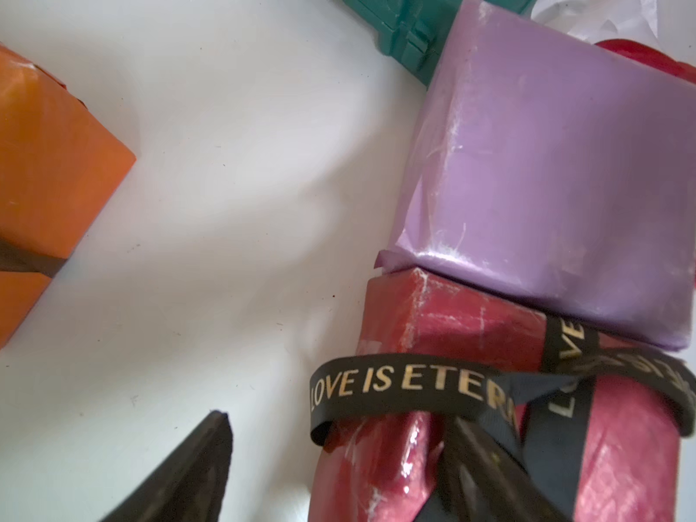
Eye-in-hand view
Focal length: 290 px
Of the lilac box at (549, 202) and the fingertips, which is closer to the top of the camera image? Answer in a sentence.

The lilac box at (549, 202) is nearer the top of the camera image than the fingertips.

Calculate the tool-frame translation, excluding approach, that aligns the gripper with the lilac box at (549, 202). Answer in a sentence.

Go 9.6 cm right and 5.0 cm up.

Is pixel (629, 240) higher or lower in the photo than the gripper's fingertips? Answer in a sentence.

Pixel (629, 240) is higher in the photo.

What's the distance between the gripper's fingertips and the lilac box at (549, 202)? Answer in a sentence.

The fingertips are 12.8 cm from the lilac box.

